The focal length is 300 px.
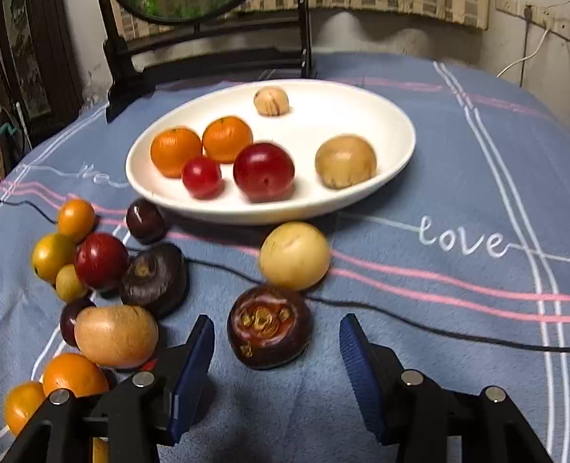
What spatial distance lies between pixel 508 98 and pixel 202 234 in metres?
0.480

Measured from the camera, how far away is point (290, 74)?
458mm

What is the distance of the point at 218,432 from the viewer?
11.1cm

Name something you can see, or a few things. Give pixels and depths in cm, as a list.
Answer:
- dark mangosteen (270, 327): 12.8 cm

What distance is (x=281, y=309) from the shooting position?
13.2 centimetres

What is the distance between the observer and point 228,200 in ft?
0.704

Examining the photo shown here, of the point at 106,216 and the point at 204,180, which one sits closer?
the point at 204,180

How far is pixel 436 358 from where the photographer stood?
122 mm

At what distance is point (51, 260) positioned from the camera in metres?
0.164

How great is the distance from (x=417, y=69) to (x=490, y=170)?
29.2 cm

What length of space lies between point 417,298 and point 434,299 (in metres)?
0.011

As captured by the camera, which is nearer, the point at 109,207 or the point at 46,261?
the point at 46,261

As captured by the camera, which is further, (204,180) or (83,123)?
(83,123)

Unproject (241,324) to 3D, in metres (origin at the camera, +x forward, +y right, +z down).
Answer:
(0.131, -0.020, 0.043)

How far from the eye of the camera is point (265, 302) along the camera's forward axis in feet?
0.443

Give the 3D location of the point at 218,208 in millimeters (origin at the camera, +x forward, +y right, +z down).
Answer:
(162, -37, -13)

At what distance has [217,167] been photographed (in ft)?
0.690

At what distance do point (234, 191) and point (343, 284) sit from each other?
0.112m
